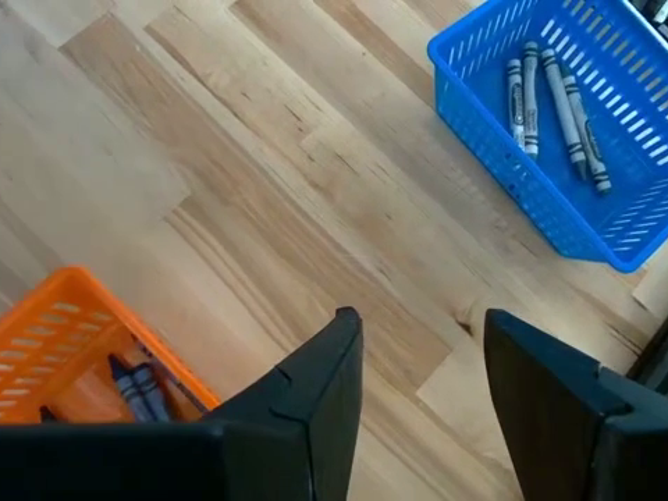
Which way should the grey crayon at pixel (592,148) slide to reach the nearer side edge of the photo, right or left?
right
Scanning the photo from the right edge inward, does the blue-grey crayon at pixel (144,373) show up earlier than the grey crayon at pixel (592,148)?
no
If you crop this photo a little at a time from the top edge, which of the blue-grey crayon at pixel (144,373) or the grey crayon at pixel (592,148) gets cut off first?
the grey crayon
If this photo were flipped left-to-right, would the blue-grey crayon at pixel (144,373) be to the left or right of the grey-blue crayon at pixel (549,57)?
right
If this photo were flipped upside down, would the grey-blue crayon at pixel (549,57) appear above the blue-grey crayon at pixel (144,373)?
no
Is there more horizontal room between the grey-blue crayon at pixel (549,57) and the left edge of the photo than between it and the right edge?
yes
